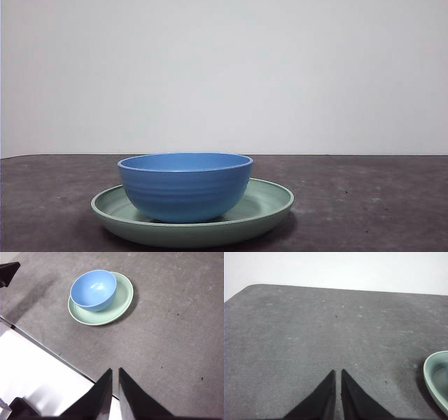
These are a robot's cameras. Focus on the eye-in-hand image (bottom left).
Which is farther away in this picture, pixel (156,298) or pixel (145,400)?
pixel (156,298)
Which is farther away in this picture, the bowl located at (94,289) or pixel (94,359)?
the bowl located at (94,289)
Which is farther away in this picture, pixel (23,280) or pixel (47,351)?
pixel (23,280)
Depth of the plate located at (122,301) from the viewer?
approx. 46.2cm
